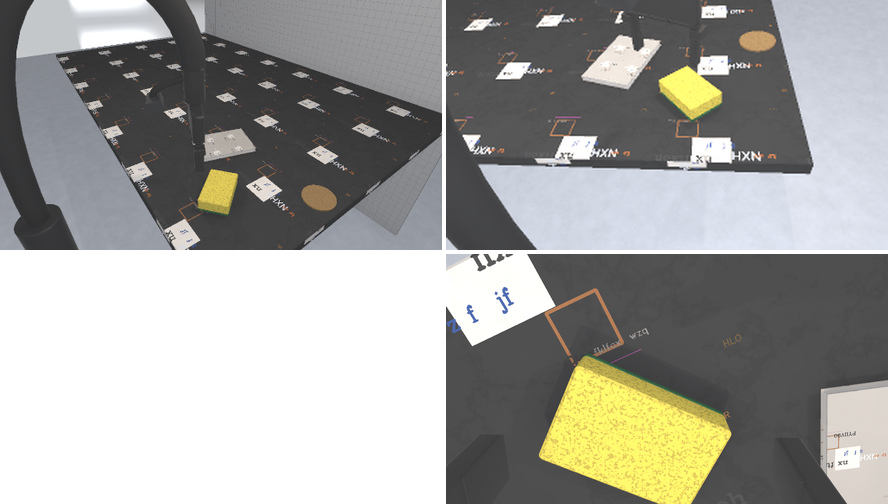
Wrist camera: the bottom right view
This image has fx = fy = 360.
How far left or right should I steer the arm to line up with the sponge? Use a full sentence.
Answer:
For the fingers to line up with the sponge, the hand should shift 12 millimetres left.
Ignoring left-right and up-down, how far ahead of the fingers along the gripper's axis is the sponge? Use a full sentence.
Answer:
Projected onto the approach axis, the distance from the fingertips to the sponge comes to 99 millimetres.
